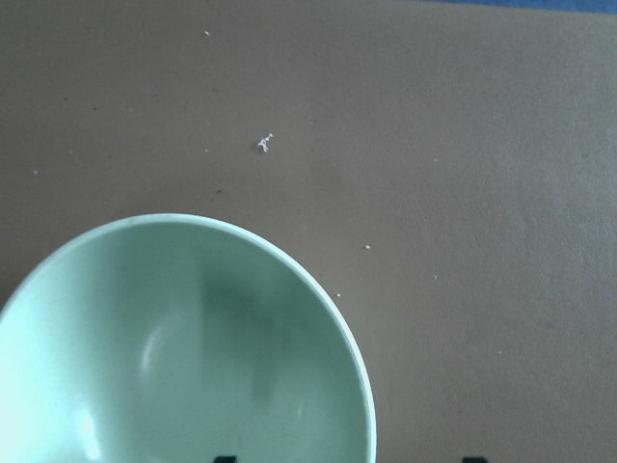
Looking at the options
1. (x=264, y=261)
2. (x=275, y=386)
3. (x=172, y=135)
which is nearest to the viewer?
(x=264, y=261)

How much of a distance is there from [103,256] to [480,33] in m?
0.177

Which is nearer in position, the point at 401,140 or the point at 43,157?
the point at 401,140

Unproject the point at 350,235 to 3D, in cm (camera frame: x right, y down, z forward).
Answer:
(1.8, 0.3, 19.4)

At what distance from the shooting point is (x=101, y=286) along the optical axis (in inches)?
6.50

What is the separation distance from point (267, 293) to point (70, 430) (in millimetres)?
93

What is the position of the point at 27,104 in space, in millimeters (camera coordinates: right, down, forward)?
(-138, -61, 218)

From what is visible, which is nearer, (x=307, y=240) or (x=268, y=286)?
(x=268, y=286)

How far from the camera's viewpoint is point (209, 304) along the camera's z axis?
0.184 meters

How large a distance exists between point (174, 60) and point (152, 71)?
0.012 m

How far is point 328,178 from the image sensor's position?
0.645 ft

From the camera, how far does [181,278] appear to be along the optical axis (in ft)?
0.569

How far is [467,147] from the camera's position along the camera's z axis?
0.190 m

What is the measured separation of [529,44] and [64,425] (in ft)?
0.796

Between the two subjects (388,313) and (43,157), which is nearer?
(388,313)

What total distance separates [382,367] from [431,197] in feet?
0.248

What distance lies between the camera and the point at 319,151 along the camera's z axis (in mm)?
198

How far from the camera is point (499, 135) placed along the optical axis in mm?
188

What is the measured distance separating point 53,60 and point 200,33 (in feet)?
0.246

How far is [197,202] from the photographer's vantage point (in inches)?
8.03

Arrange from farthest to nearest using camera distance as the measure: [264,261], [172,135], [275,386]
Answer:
[172,135]
[275,386]
[264,261]

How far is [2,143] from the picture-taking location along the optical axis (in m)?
0.218

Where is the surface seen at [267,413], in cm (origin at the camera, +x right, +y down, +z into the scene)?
(-1.7, 7.6, 18.4)
